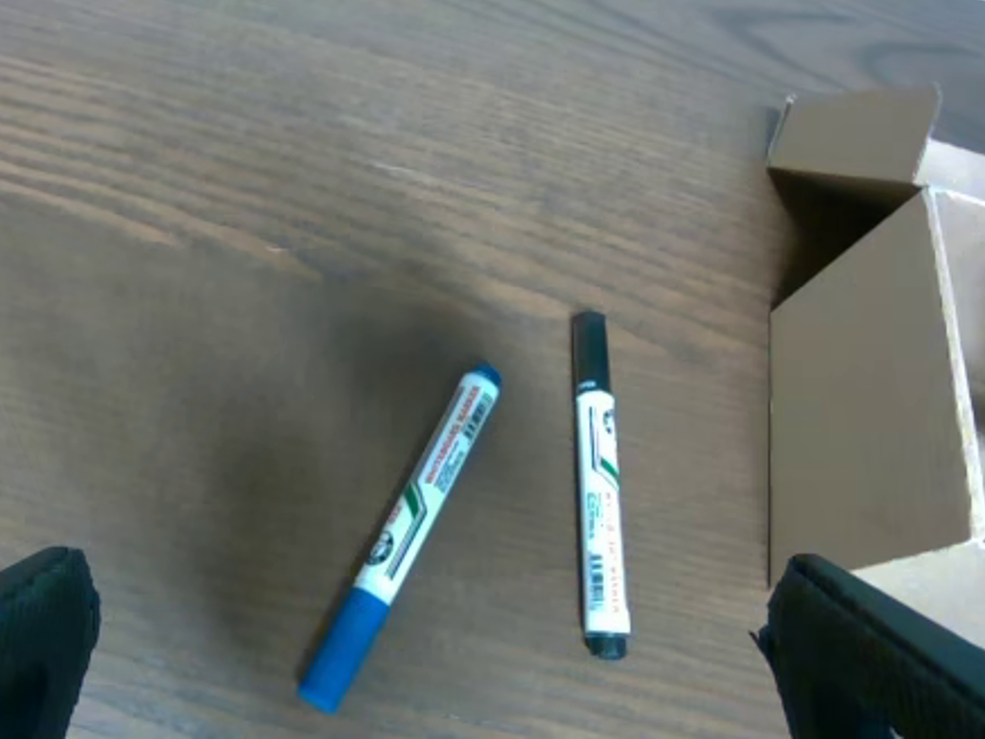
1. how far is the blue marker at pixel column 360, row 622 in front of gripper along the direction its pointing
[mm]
Around 109 mm to go.
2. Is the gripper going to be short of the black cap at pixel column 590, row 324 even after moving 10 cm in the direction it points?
Yes.
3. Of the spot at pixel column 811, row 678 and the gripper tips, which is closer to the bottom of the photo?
The spot at pixel column 811, row 678 is closer to the bottom edge than the gripper tips.
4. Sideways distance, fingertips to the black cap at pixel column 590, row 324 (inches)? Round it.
3 in to the right, roughly.
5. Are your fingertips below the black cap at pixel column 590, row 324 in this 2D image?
Yes.
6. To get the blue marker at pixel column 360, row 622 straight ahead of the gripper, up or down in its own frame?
Move the gripper down.
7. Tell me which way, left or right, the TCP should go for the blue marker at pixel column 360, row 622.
Hmm, left.
